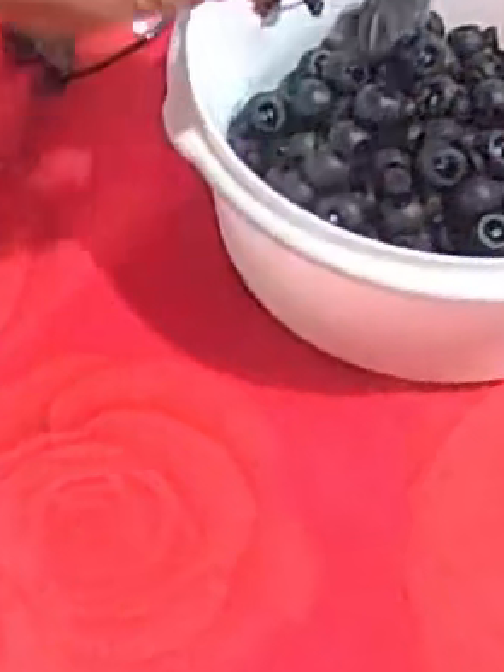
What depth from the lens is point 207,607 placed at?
1.016 ft

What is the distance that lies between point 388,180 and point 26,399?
0.426ft

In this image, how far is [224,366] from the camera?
349mm

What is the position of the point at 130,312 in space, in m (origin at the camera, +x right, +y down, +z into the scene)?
(-0.038, -0.008, 0.359)

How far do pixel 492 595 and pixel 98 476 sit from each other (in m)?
0.12

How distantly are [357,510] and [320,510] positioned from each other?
1.1cm

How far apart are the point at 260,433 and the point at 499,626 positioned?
0.286 ft

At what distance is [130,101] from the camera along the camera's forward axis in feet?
1.32

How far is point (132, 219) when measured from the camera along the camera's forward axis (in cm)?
37.7

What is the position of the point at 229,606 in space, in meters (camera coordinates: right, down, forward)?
(-0.006, 0.073, 0.310)

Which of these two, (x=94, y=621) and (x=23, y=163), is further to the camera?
(x=23, y=163)

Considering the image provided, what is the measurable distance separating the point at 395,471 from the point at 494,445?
3.1cm

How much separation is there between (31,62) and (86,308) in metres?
0.11

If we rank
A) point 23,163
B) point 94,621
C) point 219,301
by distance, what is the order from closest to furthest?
point 94,621 < point 219,301 < point 23,163

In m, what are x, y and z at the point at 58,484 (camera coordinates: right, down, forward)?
(-0.055, 0.042, 0.329)

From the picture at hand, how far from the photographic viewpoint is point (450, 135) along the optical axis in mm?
348

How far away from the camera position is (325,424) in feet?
1.10

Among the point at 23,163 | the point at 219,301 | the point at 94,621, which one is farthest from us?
the point at 23,163

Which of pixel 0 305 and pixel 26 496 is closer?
pixel 26 496

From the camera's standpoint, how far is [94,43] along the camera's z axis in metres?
0.40

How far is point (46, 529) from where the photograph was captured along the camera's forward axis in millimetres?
322

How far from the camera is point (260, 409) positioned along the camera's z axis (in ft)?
1.12
